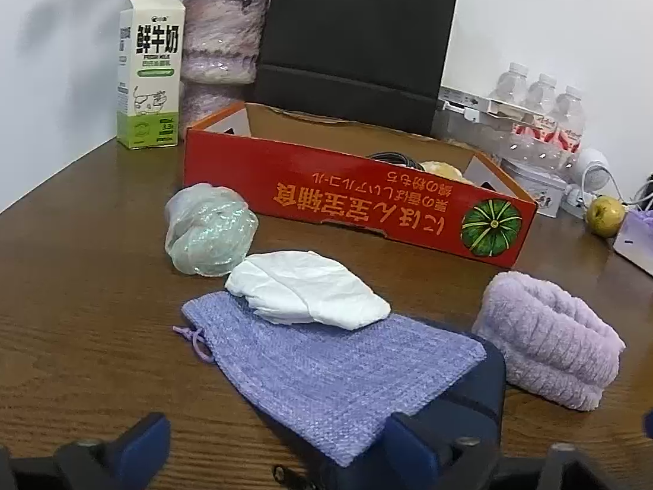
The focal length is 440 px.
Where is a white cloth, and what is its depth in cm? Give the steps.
Position in the image: (287, 286)
Edge pixels: (226, 281), (376, 295)
Apparent size = sqrt((376 - 226)**2 + (295 - 281)**2) = 151 px
Physical size ~ 8.5 cm
Depth = focal length * physical size / apparent size = 440 * 8.5 / 151 = 24.8 cm
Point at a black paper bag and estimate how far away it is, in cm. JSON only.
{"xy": [357, 29], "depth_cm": 50.5}
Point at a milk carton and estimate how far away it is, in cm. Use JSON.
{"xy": [153, 26], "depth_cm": 46.7}
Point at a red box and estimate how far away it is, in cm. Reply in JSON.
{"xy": [295, 166], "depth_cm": 36.5}
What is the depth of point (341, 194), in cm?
37.4
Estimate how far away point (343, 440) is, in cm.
16.3
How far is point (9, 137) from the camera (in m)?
0.697
